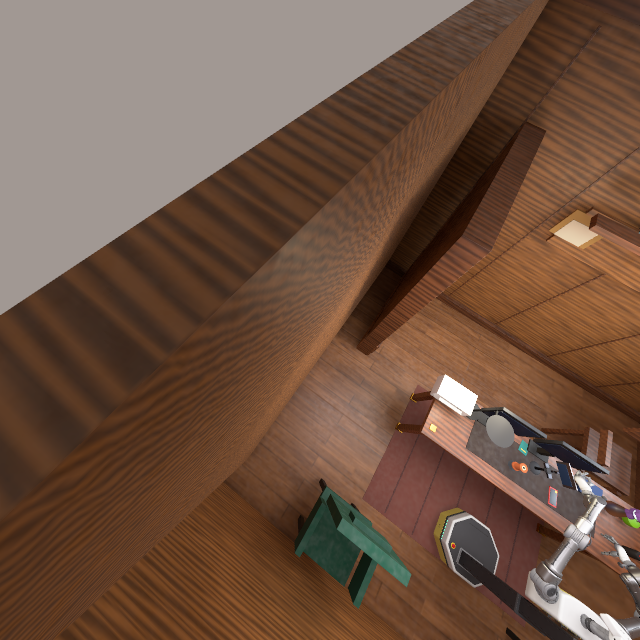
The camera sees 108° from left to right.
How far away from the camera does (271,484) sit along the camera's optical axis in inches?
101.08

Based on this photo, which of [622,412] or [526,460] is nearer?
[526,460]

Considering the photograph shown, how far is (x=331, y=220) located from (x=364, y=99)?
324 mm

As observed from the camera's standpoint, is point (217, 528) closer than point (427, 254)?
Yes

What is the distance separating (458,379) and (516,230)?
1.995m

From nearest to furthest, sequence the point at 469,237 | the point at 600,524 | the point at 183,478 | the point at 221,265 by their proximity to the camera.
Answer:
the point at 221,265, the point at 183,478, the point at 469,237, the point at 600,524

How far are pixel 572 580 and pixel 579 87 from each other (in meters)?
4.700

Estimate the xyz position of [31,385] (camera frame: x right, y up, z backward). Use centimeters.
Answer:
(-29.4, -6.7, -23.4)

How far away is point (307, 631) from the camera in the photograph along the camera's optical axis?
1.471 meters

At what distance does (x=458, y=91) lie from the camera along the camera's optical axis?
74.6 centimetres

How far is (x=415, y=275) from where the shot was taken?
84.17 inches

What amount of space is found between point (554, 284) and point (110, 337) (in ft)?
12.575

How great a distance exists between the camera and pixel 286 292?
1.532 feet

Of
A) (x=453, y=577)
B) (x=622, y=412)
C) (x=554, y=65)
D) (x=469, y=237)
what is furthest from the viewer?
(x=622, y=412)

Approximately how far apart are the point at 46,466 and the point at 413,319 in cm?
378.7

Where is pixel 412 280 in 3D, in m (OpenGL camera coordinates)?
(0.848, 0.362, -2.103)

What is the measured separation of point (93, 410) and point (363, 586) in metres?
2.517

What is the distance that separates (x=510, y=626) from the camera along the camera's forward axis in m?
2.328

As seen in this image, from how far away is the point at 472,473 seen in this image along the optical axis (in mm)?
2826

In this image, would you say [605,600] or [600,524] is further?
[605,600]

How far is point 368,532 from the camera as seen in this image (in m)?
1.569

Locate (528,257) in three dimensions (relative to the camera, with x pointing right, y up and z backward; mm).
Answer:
(2369, 710, -2606)

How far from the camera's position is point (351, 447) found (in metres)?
2.798
